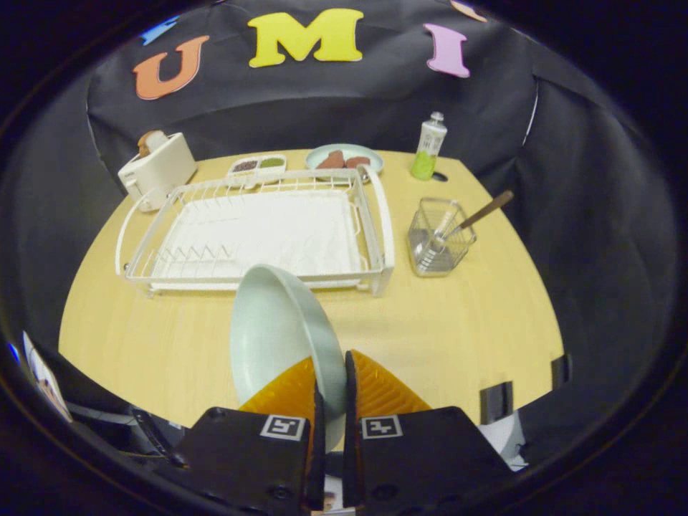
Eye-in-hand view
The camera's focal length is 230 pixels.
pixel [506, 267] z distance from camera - 14.6 in
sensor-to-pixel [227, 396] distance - 8.4 in
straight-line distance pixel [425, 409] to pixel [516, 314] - 14.0 in
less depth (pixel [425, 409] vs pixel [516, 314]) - pixel [425, 409]
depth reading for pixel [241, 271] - 13.4 in
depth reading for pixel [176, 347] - 9.8 in
